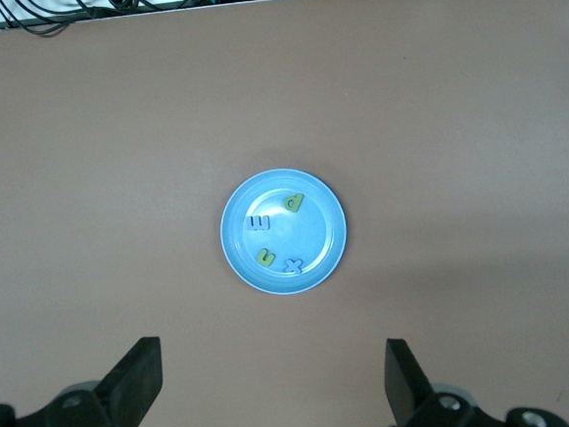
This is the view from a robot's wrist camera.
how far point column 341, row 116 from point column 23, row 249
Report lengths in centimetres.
Straight line: 59.0 centimetres.
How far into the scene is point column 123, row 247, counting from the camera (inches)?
It's roughly 25.6 inches from the lens.
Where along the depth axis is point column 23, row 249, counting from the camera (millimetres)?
About 666 millimetres.
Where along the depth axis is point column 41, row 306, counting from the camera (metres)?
Roughly 0.665 metres.
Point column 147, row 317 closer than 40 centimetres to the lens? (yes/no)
no
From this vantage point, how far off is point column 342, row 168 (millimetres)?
The camera is 619 millimetres from point column 342, row 168.
